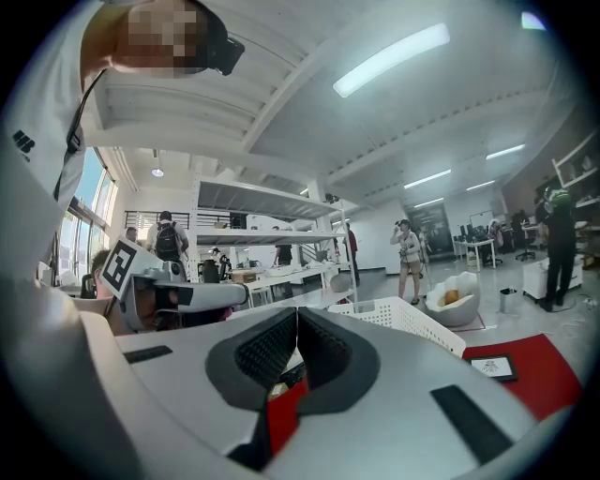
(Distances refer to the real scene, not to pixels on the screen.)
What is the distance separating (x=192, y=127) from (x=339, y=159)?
8.590 ft

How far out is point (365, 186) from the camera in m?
3.818

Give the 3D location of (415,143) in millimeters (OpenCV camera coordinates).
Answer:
(2066, -1672, 1774)

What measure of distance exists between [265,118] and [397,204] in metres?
5.413

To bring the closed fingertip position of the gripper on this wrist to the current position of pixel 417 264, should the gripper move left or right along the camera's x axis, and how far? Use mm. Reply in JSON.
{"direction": "right", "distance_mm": 2334}

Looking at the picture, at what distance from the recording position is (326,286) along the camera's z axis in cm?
247.3

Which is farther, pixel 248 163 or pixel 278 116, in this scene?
pixel 248 163

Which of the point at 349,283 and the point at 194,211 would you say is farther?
the point at 349,283

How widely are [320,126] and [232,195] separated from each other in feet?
5.395

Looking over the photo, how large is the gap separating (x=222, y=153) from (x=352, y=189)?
3616 mm

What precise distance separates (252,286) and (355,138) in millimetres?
2664

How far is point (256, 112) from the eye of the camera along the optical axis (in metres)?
1.405

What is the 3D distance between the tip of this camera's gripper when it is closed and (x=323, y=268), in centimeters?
161.2

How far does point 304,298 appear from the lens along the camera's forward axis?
6.125 ft

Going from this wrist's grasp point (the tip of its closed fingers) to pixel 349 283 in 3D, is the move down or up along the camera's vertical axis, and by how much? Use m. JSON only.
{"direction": "down", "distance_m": 0.616}

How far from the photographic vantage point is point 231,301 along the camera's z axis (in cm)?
14.8

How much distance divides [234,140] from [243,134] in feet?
0.505

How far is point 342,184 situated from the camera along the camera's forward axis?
3650 mm

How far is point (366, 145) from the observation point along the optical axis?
2.197 metres

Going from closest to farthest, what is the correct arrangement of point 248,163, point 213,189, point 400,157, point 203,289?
point 203,289
point 213,189
point 248,163
point 400,157

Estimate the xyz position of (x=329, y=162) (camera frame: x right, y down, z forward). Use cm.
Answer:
(64.5, -157.7, 268.3)

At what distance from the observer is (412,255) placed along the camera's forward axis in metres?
2.316

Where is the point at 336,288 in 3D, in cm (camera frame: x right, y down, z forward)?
(55.2, 72.7, 196.8)

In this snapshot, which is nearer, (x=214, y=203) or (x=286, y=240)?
(x=214, y=203)

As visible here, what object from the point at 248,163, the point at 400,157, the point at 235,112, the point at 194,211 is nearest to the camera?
the point at 194,211

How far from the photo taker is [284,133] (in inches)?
73.13

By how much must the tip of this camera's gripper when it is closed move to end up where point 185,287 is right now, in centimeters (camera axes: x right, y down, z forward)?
(-11.2, -0.2, 1.5)
